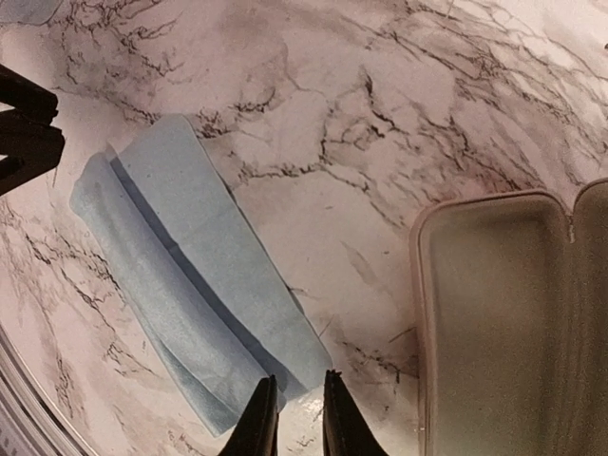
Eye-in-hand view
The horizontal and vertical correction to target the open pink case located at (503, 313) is 8.5 cm right and 0.5 cm up.
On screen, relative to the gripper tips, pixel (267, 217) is higher.
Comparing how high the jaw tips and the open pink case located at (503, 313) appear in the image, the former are lower.
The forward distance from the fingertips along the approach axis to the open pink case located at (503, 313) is 2.4 cm.
